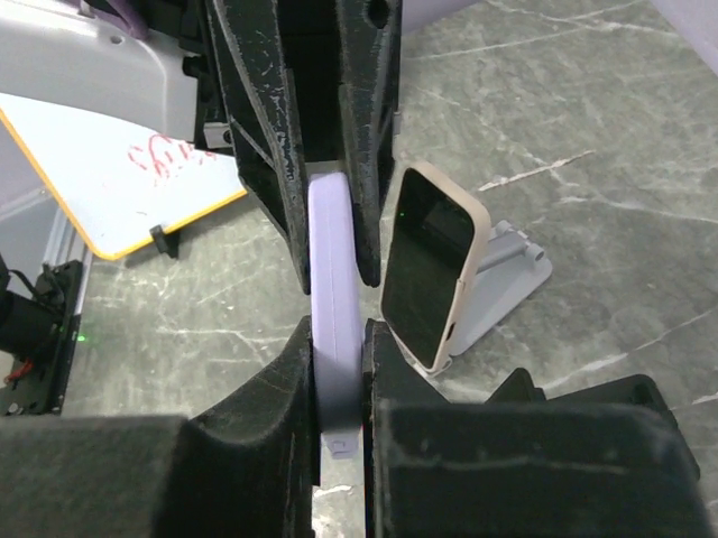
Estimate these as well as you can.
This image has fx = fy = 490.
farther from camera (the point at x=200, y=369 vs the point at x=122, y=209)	the point at x=122, y=209
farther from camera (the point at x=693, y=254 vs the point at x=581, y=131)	the point at x=581, y=131
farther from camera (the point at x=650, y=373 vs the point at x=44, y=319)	the point at x=44, y=319
